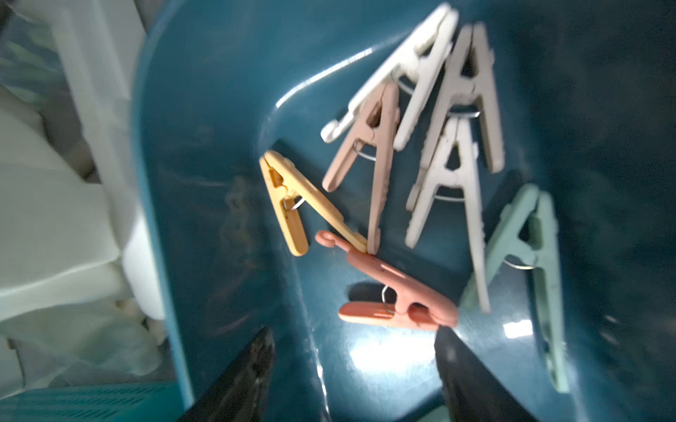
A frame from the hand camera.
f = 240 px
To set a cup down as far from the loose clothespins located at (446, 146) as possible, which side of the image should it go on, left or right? left
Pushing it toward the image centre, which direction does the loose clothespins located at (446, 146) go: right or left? left
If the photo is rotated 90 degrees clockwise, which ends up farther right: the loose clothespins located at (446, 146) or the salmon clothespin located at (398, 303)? the loose clothespins
